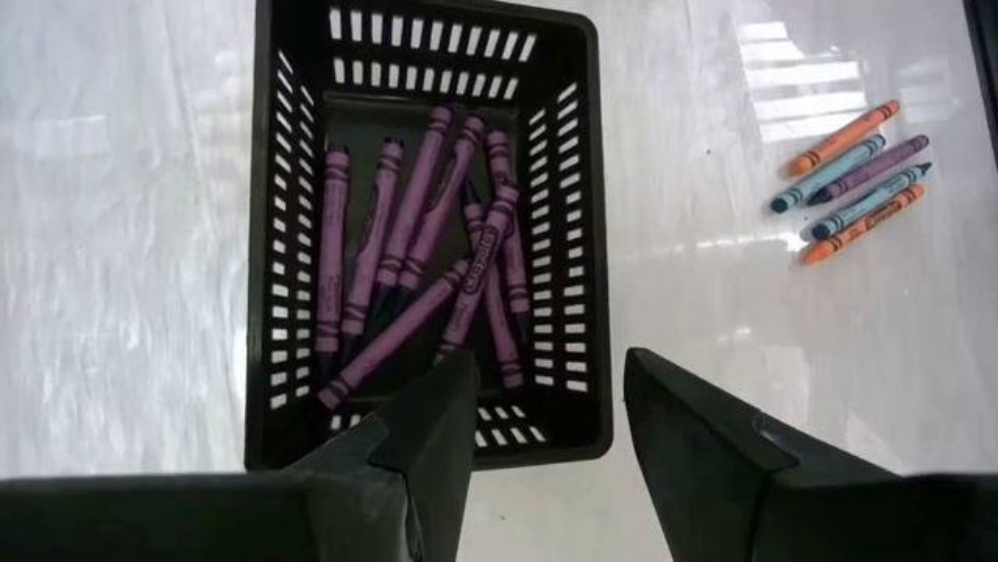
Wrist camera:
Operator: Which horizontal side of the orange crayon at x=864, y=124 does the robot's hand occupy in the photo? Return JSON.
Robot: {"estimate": "left"}
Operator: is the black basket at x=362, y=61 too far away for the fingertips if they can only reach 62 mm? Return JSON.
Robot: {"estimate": true}
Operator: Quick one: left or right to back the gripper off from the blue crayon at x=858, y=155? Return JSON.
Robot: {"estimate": "left"}
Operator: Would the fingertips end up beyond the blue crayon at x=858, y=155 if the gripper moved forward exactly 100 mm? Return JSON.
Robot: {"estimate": false}
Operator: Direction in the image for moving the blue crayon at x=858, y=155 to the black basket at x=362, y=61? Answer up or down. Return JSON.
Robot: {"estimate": "up"}
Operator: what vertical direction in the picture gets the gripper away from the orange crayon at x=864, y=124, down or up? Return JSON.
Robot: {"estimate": "down"}
